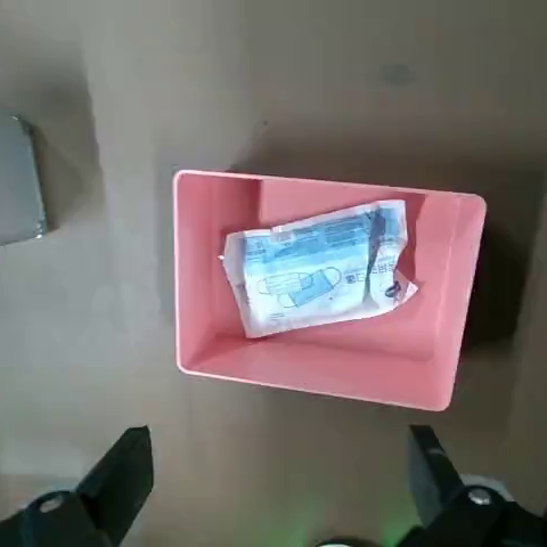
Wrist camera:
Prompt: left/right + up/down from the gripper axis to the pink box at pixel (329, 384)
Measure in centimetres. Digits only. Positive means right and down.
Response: 3.3, 11.6

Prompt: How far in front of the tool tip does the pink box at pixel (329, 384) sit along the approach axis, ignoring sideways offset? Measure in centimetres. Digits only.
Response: 35.5

